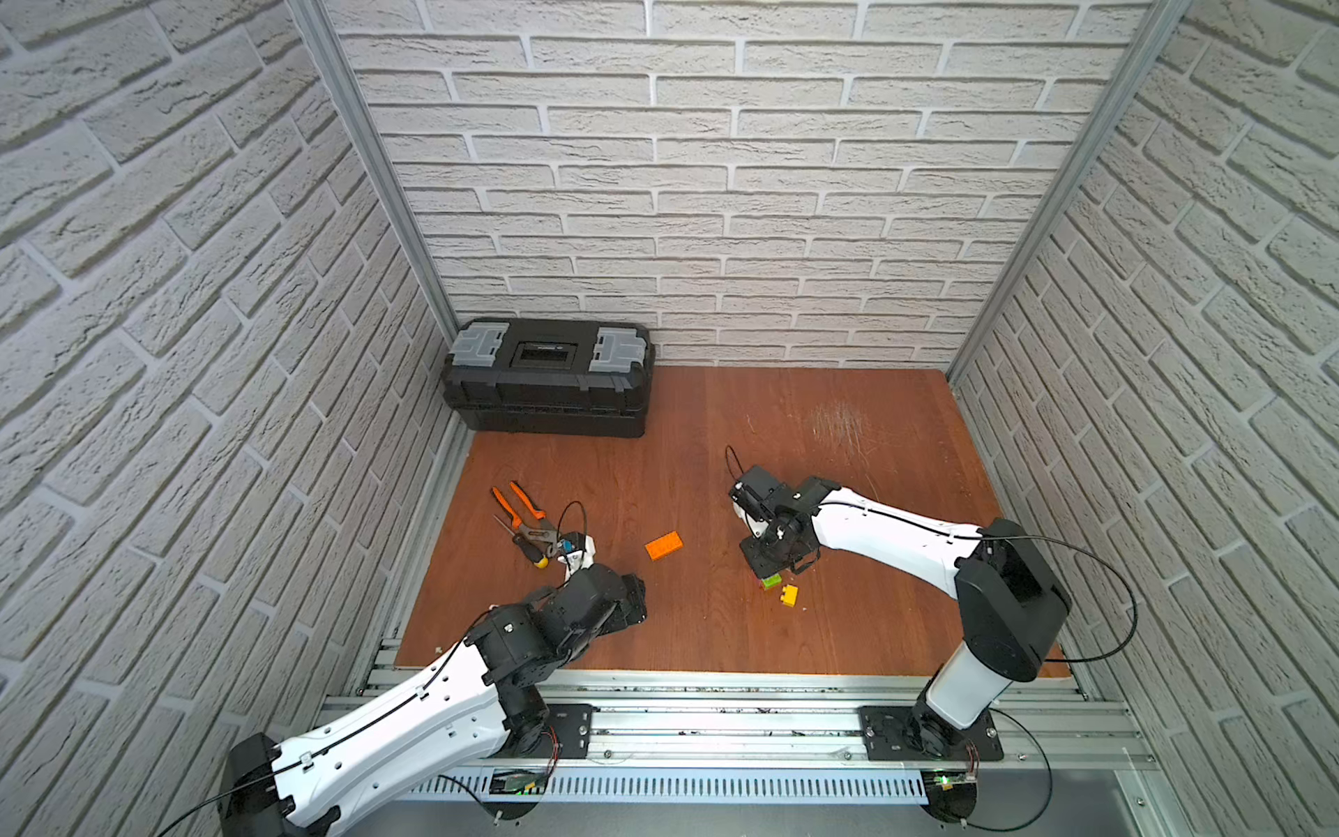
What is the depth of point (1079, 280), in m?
0.874
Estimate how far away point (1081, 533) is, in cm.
86.5
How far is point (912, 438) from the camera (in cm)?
112.0
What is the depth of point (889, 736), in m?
0.745
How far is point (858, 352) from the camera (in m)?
1.226
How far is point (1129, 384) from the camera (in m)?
0.770
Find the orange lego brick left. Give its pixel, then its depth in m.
(670, 542), 0.947 m
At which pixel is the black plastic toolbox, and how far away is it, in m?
(552, 376), 0.984 m
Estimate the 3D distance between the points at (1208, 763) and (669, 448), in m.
0.931
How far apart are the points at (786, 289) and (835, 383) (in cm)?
27.5
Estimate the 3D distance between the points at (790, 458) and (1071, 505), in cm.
50.1
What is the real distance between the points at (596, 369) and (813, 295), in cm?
49.8
